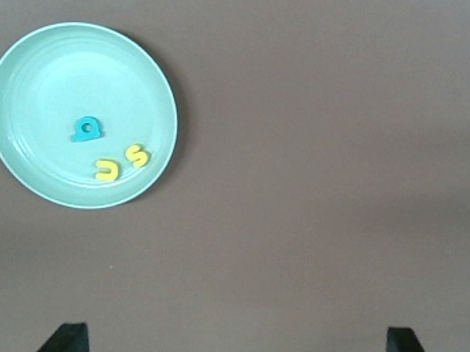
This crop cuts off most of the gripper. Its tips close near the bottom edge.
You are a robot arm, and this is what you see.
In this camera frame, the fingers aim at the blue plate at (79, 96) once they move up.
Relative to the end effector, the blue plate at (79, 96) falls on the left.
